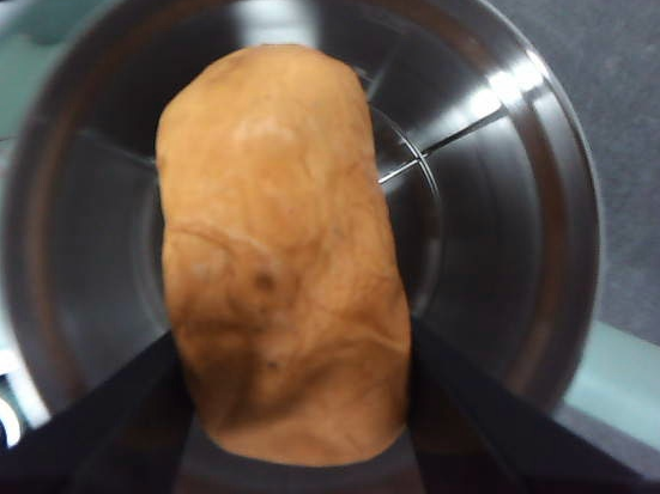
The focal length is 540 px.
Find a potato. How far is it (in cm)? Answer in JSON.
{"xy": [279, 254], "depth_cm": 9.6}
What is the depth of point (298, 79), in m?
0.106
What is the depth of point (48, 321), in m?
0.135
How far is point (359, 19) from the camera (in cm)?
15.5
